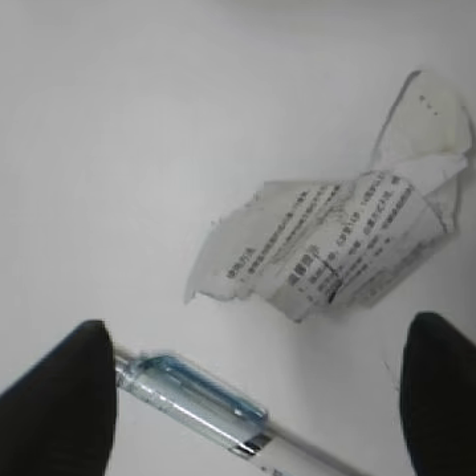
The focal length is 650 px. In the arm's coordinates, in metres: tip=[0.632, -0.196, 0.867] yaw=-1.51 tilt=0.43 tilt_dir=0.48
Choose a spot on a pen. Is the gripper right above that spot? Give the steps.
Pen: at (239, 434)
Going straight down, the gripper lands at: (289, 321)
Error right in the picture ≈ -0.020 m
Error up in the picture ≈ -0.042 m
Picture right, in the arm's axes = (cos(yaw), sin(yaw)) = (cos(-1.51), sin(-1.51)) = (0.061, -0.998)
Picture up, in the arm's axes = (-sin(yaw), cos(yaw)) = (0.998, 0.061)
Move = error right × picture right + error up × picture up = -0.020 × (0.061, -0.998) + (-0.042) × (0.998, 0.061) = (-0.043, 0.017) m
Target = tip + move = (0.632, -0.196) + (-0.043, 0.017) = (0.589, -0.179) m
Distance to move = √((-0.043)² + 0.017²) = 0.046 m
Lined up (within 0.02 m)? 0.046 ≥ 0.02, so no
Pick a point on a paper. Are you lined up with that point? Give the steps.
Paper: at (337, 241)
Going straight down, the gripper lands at: (289, 321)
Error right in the picture ≈ 0.012 m
Error up in the picture ≈ 0.020 m
Picture right, in the arm's axes = (cos(yaw), sin(yaw)) = (cos(-1.51), sin(-1.51)) = (0.061, -0.998)
Picture up, in the arm's axes = (-sin(yaw), cos(yaw)) = (0.998, 0.061)
Move = error right × picture right + error up × picture up = 0.012 × (0.061, -0.998) + 0.020 × (0.998, 0.061) = (0.021, -0.011) m
Target = tip + move = (0.632, -0.196) + (0.021, -0.011) = (0.653, -0.207) m
Distance to move = √(0.021² + (-0.011)²) = 0.024 m
Lined up (within 0.02 m)? 0.024 ≥ 0.02, so no
